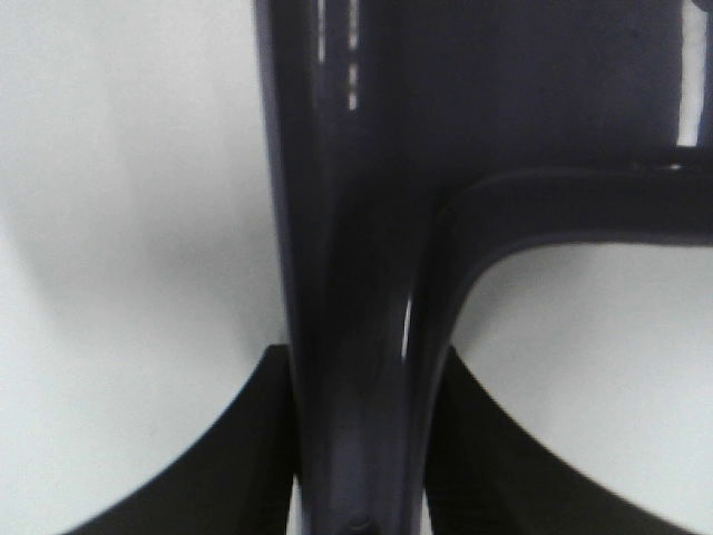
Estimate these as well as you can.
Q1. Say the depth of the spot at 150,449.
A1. 0.148 meters.

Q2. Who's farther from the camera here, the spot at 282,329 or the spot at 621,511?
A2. The spot at 282,329.

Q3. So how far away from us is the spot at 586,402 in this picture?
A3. 0.132 meters.

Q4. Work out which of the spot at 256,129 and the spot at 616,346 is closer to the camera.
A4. The spot at 256,129.

